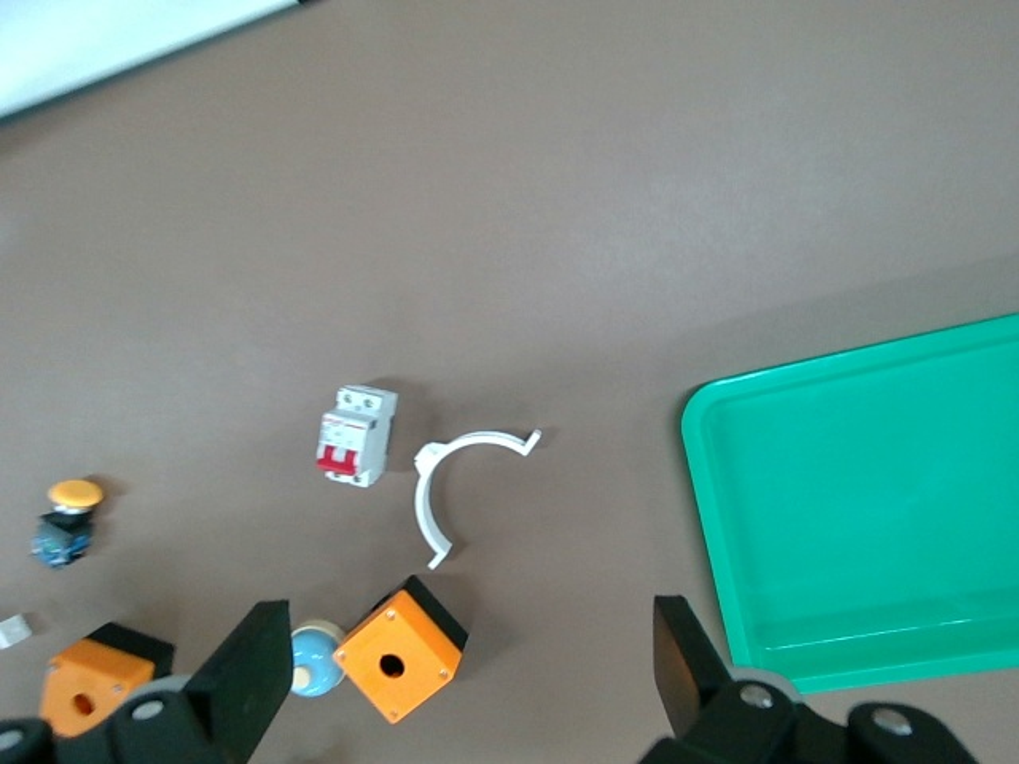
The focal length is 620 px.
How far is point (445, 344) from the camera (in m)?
0.52
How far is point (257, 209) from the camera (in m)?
0.53
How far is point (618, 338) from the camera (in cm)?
50.2
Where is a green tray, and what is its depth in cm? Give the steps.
Position in the image: (854, 473)
Edge pixels: (847, 352), (888, 681)
Size in the image = sqrt((888 - 847)^2 + (681 - 352)^2) = 332 px
True size ≈ 26.2 cm
Distance from the camera = focal length * true size / size in the image = 620 * 26.2 / 332 = 48.9 cm
